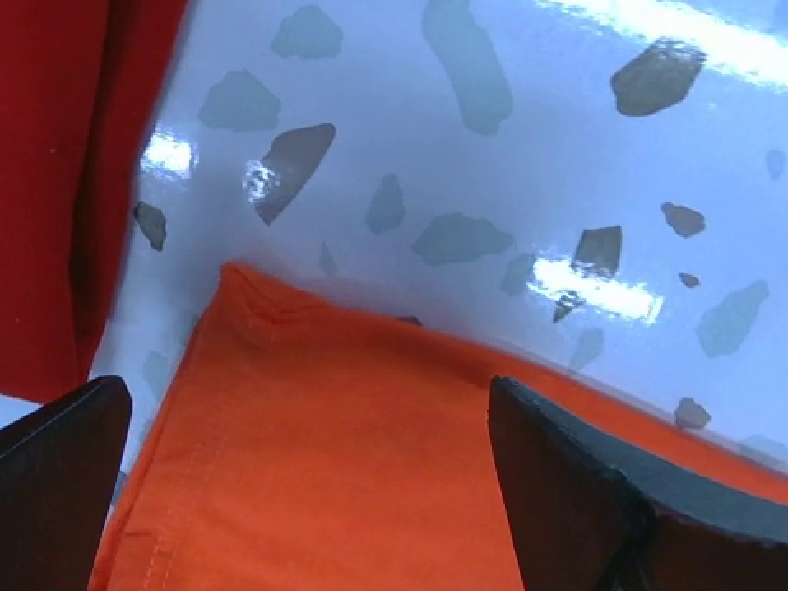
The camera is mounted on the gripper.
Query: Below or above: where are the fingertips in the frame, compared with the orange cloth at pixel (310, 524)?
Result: Above.
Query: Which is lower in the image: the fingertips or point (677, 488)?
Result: Point (677, 488).
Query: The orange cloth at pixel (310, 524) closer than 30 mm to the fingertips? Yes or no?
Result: No.
